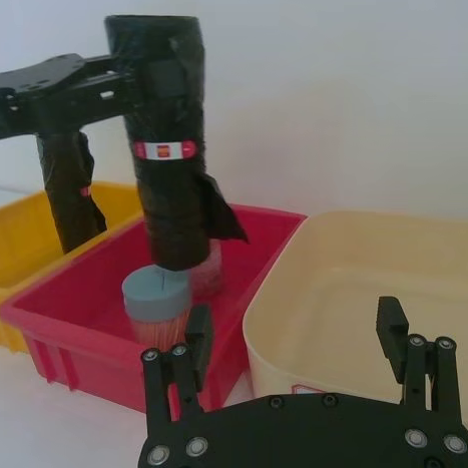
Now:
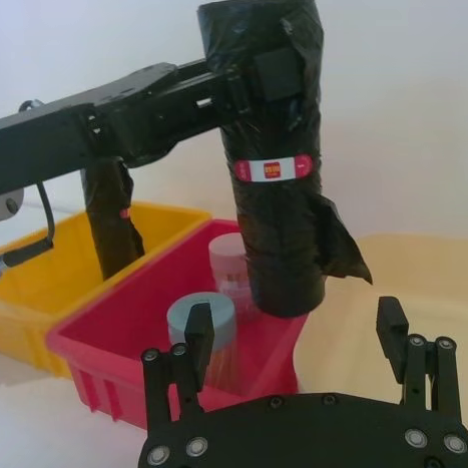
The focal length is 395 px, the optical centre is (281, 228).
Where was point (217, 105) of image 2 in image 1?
moved
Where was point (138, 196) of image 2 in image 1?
[101, 175]
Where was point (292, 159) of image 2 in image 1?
moved
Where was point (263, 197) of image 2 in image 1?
moved
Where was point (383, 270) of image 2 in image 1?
[338, 250]
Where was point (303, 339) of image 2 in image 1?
[254, 310]
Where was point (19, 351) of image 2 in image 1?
out of view
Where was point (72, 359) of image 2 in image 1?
[27, 330]
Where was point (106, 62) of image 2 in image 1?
[68, 36]
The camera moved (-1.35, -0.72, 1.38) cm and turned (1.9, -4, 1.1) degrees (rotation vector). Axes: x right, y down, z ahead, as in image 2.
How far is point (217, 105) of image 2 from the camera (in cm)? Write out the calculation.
Same point in image 1: it moved, so can't triangulate
Estimated depth ≈ 15.2 cm
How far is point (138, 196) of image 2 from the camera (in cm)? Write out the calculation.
Same point in image 1: (101, 175)
Lens distortion: small
Corrected for the turn = (101, 175) rotated by (-1.9, 4, -1.1) degrees = (133, 193)
Disparity in x = 133 - 138 = -5 px, too small to triangulate
Estimated depth ≈ 62.8 cm
